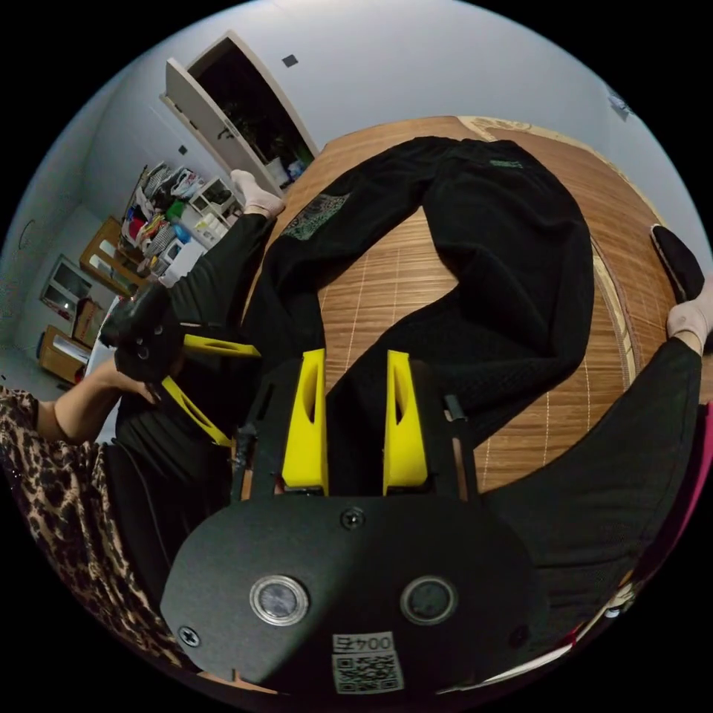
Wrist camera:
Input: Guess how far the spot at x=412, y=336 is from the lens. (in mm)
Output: 259
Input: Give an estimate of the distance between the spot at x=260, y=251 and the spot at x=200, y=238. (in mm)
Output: 2475
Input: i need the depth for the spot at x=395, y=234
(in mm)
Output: 344
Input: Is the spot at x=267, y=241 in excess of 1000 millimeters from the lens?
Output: No.
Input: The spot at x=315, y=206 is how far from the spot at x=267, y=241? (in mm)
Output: 172
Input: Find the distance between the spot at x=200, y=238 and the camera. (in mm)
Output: 1830
